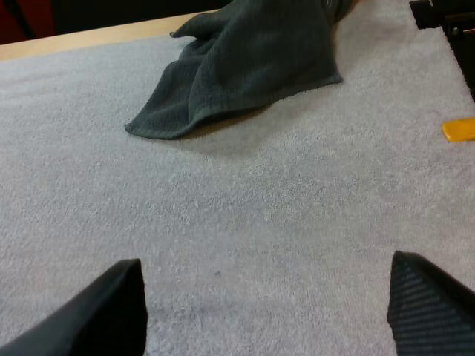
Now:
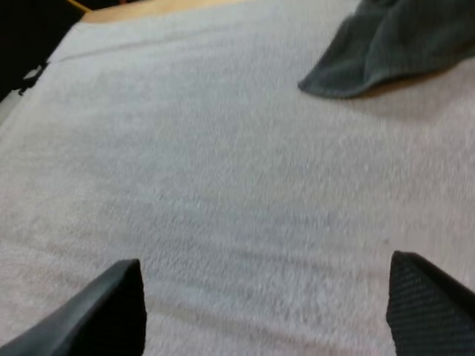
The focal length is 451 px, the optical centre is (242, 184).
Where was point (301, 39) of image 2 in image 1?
[128, 86]
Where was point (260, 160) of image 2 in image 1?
[86, 206]
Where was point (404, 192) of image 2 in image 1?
[232, 222]
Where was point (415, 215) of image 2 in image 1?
[244, 243]
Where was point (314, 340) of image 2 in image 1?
out of view
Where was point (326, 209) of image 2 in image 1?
[156, 248]
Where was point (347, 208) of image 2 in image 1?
[178, 244]
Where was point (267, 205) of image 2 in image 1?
[93, 252]
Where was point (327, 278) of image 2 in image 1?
[159, 321]
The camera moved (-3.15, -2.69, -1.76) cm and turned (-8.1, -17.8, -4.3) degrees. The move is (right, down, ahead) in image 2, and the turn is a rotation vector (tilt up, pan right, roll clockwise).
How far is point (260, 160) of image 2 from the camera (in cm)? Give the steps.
Same point in image 1: (86, 206)
Lens distortion: small
Corrected for the turn = (86, 206) rotated by (8.1, 17.8, 4.3) degrees = (233, 136)
Parallax in x = 233 - 260 = -27 px
Pixels from centre = 233 - 242 = -9 px
Depth = (focal length × move right - pixels from centre × move ahead) / parallax = (451 × (-3.15) - (-9) × (-1.76)) / (-27) = (-1420.65 - 15.84) / (-27) = -1436.49 / (-27) = 53.2 cm
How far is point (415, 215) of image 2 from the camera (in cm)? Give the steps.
Same point in image 1: (244, 243)
Lens distortion: small
Corrected for the turn = (244, 243) rotated by (8.1, 17.8, 4.3) degrees = (386, 185)
Parallax in y = 185 - 215 = -30 px
Pixels from centre = 185 - 184 = 1 px
Depth = (focal length × move down - pixels from centre × move ahead) / parallax = (451 × (-2.69) - 1 × (-1.76)) / (-30) = (-1213.19 - (-1.76)) / (-30) = -1211.43 / (-30) = 40.4 cm
